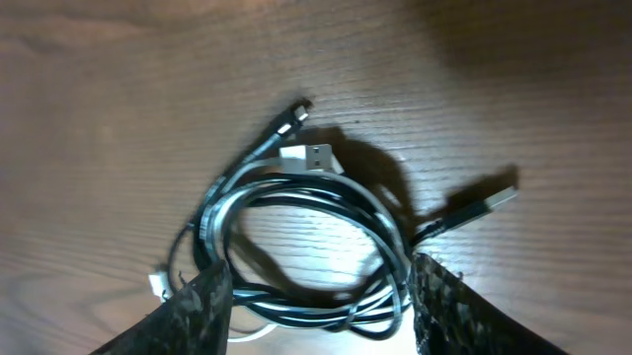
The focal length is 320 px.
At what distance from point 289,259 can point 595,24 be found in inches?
7.21

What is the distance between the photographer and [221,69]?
0.569 ft

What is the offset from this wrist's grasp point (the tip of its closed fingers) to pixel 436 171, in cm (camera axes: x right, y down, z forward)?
(6.0, -3.7, 6.1)

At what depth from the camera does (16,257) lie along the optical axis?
0.307m

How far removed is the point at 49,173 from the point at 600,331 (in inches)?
14.45

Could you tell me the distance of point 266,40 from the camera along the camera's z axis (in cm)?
16.1

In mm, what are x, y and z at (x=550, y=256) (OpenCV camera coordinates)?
(113, 39, 152)

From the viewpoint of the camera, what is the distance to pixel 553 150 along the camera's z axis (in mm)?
137

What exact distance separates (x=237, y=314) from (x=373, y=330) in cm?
10.2

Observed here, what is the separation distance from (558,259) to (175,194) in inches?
8.66

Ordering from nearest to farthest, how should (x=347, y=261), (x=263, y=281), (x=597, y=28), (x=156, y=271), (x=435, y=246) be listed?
(x=597, y=28)
(x=435, y=246)
(x=347, y=261)
(x=263, y=281)
(x=156, y=271)

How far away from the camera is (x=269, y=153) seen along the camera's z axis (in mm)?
178

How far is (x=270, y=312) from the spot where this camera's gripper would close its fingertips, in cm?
11.1

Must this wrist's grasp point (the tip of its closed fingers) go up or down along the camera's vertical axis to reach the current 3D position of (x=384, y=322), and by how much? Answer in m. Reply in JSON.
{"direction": "down", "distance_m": 0.049}

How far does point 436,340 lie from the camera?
0.064m

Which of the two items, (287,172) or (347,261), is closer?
(287,172)

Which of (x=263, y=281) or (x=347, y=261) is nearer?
(x=347, y=261)

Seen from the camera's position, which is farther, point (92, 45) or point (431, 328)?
point (92, 45)

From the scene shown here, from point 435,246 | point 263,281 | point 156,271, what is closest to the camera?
point 435,246

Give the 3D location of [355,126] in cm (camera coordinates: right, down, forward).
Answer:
(2.1, -2.5, 16.1)

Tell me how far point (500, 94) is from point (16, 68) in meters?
0.303

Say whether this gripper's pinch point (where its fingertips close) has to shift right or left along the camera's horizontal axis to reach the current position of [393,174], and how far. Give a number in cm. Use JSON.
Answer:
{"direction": "right", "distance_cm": 4.1}

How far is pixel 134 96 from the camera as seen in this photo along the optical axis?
198 millimetres

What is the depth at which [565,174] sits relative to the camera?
13.9 cm

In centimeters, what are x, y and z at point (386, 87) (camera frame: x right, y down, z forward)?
(3.4, -4.2, 15.0)

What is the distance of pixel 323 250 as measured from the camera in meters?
0.191

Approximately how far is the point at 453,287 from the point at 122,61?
212mm
